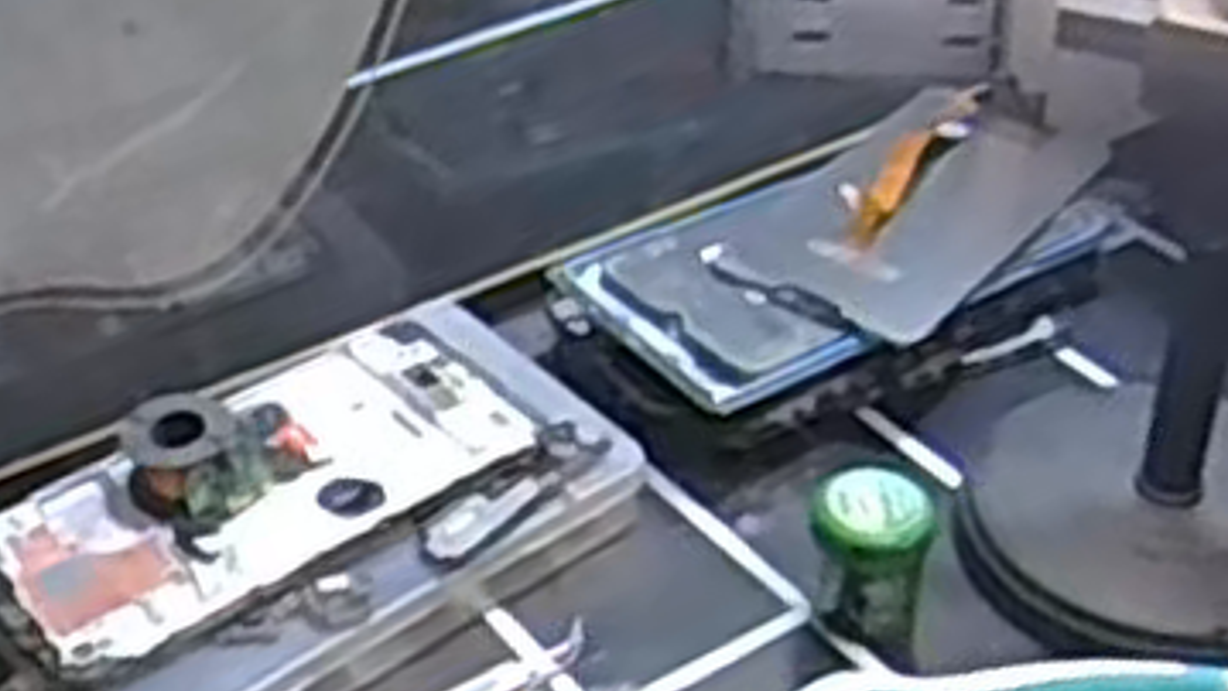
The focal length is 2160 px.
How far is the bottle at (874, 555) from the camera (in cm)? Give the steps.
Edge pixels: (887, 464), (887, 665)
True size ≈ 5.3 cm
Size in pixels = 665 - 464 = 201 px
Depth = focal length * true size / size in pixels = 2160 * 5.3 / 201 = 57.0 cm
